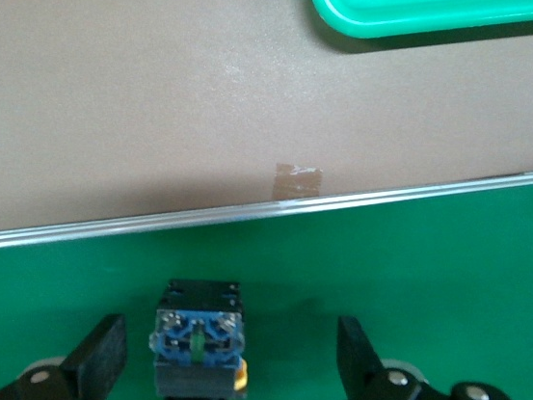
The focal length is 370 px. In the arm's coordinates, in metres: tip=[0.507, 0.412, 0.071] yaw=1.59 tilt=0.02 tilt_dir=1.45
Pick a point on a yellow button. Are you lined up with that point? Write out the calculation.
Yellow button: pixel (241, 376)
Going straight down, the gripper lands at: (235, 327)
Offset right in the picture: about 0.003 m
Offset up in the picture: about -0.008 m
Picture right, in the arm's axes = (cos(yaw), sin(yaw)) = (cos(1.59), sin(1.59)) = (-0.019, 1.000)
Picture up, in the arm's axes = (-sin(yaw), cos(yaw)) = (-1.000, -0.019)
Move = offset right * picture right + offset up * picture up = 0.003 * (-0.019, 1.000) + (-0.008) * (-1.000, -0.019) = (0.008, 0.003) m
New position = tip + move = (0.507, 0.412) + (0.008, 0.003) = (0.515, 0.415) m
Distance to move = sqrt(0.008^2 + 0.003^2) = 0.009 m
Lined up (within 0.02 m)? 0.009 < 0.02, so yes
